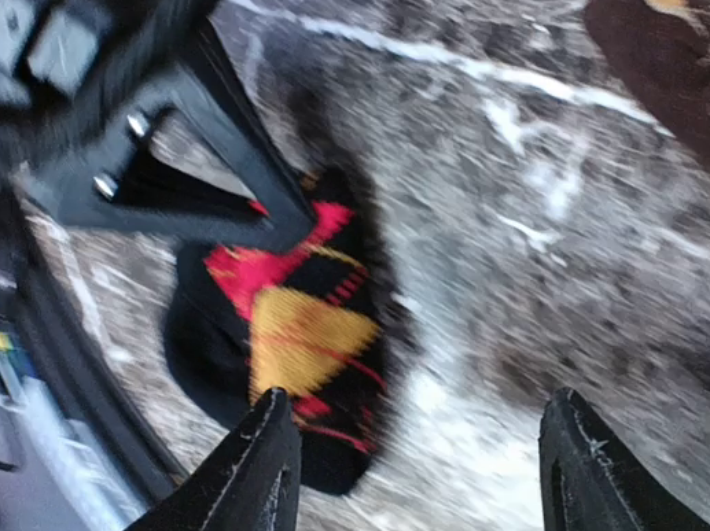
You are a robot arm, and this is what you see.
> If a reach ended at the marble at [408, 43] instead of the sock at [258, 320], which way must the arm go to fix it, right or left?
Left.
> To nest the marble onto the sock at [258, 320], which horizontal direction must the marble move as the camera sees it: right or left?
Left.
> Measuring in pixels up from the bottom edge of the photo, is the sock at [258, 320] at a lesser height than the marble?
Yes.
